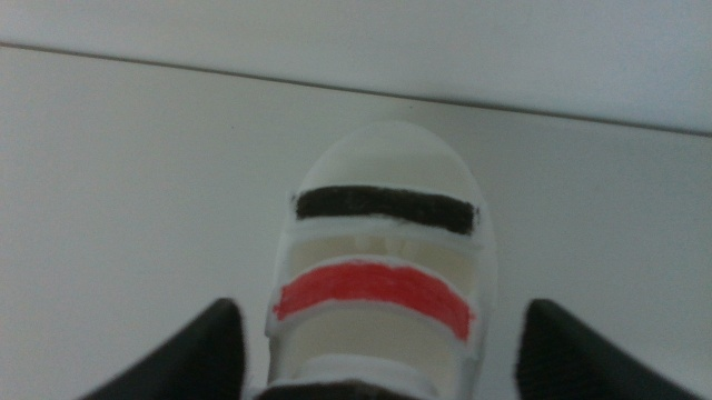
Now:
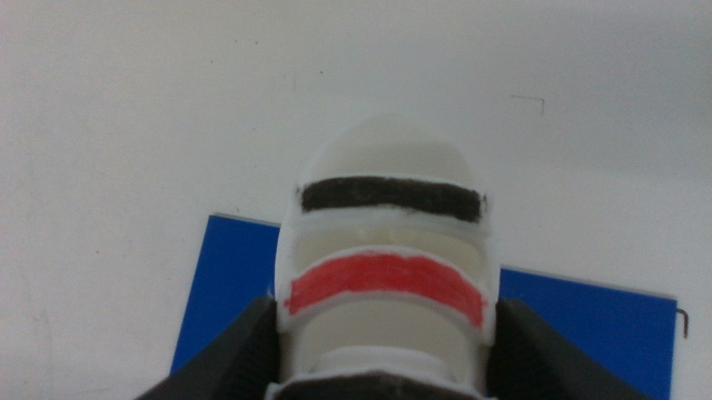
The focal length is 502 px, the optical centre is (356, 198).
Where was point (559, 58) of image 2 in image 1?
out of view
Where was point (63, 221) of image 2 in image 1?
out of view
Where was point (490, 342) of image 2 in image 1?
on the gripper
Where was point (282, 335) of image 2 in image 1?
on the gripper
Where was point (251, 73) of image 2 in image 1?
out of view
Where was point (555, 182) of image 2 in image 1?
out of view
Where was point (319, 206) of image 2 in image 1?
moved
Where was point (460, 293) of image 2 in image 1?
on the gripper
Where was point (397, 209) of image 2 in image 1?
moved
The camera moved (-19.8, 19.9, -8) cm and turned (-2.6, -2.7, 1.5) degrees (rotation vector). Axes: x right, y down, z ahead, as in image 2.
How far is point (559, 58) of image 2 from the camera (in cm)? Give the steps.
In image 1: out of view, so can't triangulate
Estimated depth ≈ 22.9 cm
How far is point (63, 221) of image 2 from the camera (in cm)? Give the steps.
In image 1: out of view, so can't triangulate
Estimated depth ≈ 24.6 cm
